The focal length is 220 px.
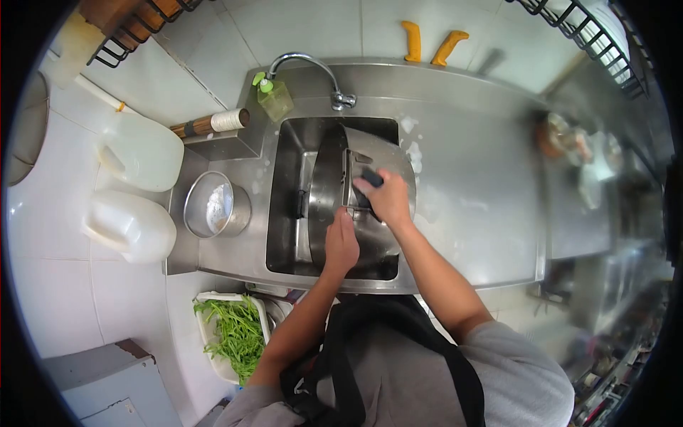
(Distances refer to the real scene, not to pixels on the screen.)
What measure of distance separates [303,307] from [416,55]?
0.636m

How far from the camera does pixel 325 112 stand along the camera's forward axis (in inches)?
24.93

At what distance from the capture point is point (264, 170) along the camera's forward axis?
0.611 metres

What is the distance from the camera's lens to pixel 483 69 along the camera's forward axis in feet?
1.510

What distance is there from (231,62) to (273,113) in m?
0.222

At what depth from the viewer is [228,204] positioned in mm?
491

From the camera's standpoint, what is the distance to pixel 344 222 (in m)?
0.389

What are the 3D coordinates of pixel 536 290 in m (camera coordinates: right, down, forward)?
(1.405, 0.588, 1.076)

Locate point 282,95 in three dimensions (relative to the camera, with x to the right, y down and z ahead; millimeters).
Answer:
(-186, -339, 564)

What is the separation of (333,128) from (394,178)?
36.3 cm

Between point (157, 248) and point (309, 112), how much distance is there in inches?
22.86

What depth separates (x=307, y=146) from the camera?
2.858ft

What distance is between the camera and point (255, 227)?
581 mm

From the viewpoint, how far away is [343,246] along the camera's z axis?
0.382 meters

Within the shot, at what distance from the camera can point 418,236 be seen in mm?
347

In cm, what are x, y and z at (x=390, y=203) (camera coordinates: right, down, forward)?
(7.3, -1.3, 35.9)
